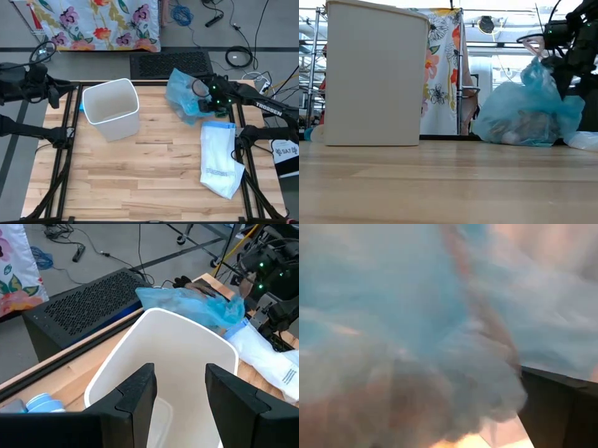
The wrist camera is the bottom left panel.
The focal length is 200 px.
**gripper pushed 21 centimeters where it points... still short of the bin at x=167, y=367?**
Yep.

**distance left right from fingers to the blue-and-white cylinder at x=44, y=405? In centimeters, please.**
27 centimeters left.

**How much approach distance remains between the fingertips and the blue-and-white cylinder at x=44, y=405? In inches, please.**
10 inches.

